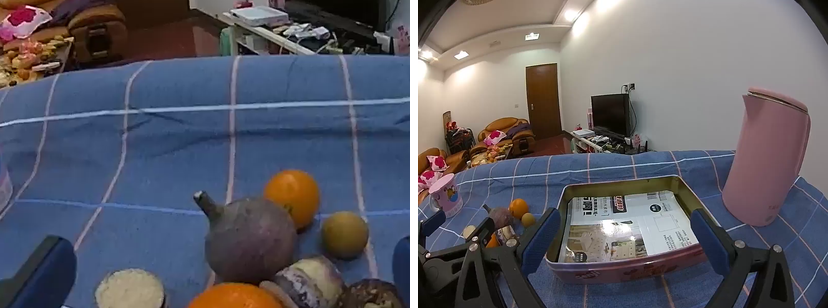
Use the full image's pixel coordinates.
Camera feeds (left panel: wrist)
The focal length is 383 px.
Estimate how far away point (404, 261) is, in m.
0.094
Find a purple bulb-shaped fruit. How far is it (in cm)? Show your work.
Location: (250, 238)
Endpoints: (206, 236), (297, 241)
Size in the image = √((297 − 206)² + (241 − 236)²) = 91 px
Real size ≈ 4.6 cm
Distance from the camera = focal length × real size ÷ size in the image = 383 × 4.6 ÷ 91 = 19.4 cm
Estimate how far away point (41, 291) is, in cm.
7.9
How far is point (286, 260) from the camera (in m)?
0.179
